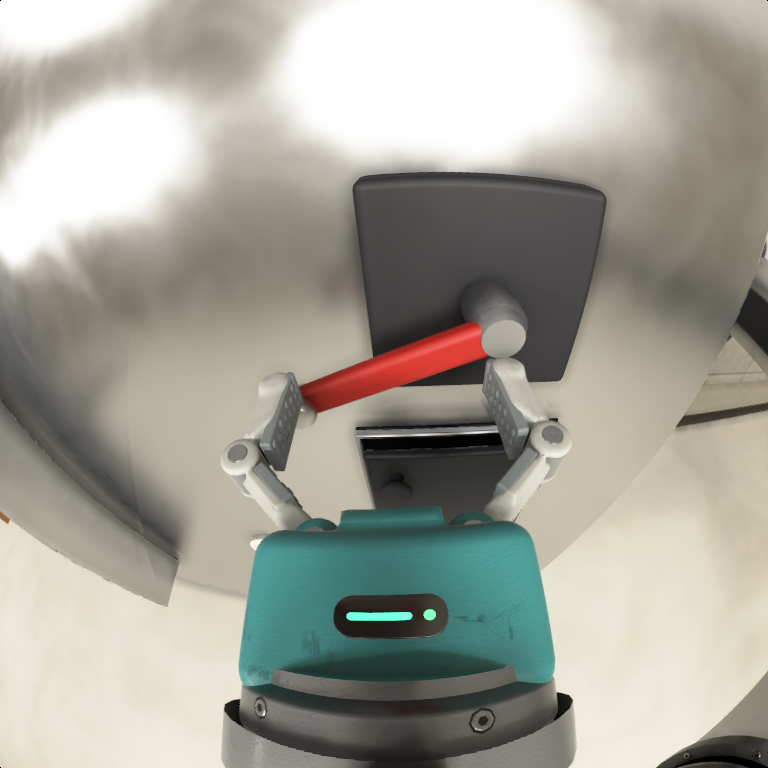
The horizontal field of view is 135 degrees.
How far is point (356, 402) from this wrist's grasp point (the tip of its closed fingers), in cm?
8.3

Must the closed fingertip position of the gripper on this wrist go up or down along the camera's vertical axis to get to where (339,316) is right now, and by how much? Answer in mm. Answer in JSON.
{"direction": "up", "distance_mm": 32}

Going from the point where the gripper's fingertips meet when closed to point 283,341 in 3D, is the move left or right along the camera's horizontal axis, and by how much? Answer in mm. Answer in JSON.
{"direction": "left", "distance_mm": 57}

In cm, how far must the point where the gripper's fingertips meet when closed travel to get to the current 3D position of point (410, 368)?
0.8

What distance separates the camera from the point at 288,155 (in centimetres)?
10.5

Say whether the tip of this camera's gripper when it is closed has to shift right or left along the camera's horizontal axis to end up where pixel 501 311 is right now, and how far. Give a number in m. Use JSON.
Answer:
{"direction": "right", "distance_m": 0.036}

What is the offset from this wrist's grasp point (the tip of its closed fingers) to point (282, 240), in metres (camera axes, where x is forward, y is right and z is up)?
(0.011, -0.048, 0.062)

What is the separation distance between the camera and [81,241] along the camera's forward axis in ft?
0.393

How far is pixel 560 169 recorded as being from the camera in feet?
0.335

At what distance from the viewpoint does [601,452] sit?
0.766 feet

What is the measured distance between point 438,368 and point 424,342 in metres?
0.011

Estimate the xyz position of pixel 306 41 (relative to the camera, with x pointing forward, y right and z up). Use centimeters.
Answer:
(7.1, -2.9, 12.8)

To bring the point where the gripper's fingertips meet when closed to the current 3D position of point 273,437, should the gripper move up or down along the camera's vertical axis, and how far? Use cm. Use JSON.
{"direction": "down", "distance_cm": 1.8}

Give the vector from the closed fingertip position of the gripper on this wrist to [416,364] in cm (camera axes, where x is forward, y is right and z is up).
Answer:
(-0.4, 0.9, 0.5)

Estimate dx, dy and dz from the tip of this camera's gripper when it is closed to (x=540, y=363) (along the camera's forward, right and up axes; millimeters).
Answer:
(28, 74, 8)

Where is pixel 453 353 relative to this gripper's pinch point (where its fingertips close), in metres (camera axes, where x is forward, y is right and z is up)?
(-0.008, 0.021, 0.009)

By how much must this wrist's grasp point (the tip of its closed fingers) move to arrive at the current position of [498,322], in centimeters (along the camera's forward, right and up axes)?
(-1.9, 3.5, 1.8)

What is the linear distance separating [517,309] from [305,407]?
8.8 centimetres

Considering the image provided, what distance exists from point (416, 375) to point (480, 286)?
4.1 centimetres

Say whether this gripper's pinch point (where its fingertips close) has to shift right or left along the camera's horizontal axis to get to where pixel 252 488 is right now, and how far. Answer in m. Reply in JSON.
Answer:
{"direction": "left", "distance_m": 0.040}
